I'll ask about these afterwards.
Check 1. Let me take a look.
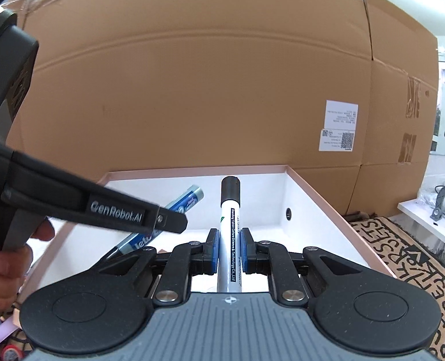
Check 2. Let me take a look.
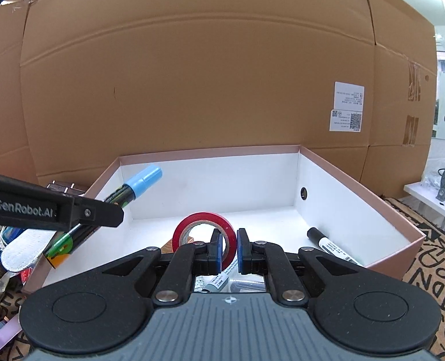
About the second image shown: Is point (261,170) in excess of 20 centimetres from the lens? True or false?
true
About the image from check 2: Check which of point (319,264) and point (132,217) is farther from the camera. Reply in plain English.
I'd go with point (132,217).
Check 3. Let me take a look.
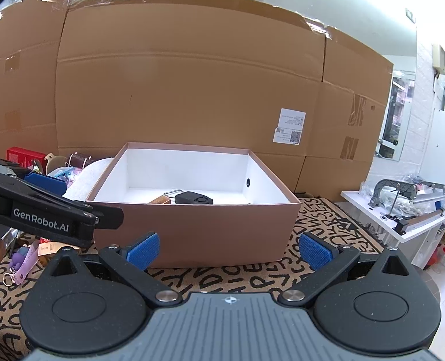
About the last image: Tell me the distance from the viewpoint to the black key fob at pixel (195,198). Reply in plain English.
I'd say 44.7 centimetres.
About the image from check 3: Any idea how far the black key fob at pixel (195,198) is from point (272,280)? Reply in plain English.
Estimated: 22.8 centimetres.
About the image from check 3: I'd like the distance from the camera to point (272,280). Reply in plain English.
Looks like 30.9 centimetres.
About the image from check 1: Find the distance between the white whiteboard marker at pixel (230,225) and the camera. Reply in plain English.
I'd estimate 13.9 centimetres.
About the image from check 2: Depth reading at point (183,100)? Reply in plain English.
Its depth is about 29.9 centimetres.
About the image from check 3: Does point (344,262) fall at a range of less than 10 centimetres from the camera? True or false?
true
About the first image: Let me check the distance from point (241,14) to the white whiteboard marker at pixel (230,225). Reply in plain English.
They're about 29.7 centimetres apart.
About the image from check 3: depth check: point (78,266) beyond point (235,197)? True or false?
false
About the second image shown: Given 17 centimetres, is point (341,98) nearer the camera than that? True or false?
false
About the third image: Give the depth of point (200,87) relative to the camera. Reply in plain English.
It's about 44.9 centimetres away.
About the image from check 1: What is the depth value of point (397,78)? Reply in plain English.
Close to 30.3 centimetres.
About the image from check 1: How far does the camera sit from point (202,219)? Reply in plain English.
That's 37.4 centimetres.
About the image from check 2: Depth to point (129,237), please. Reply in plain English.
I'd say 32.0 centimetres.
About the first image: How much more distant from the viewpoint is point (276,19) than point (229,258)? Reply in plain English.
Something like 14.1 centimetres.
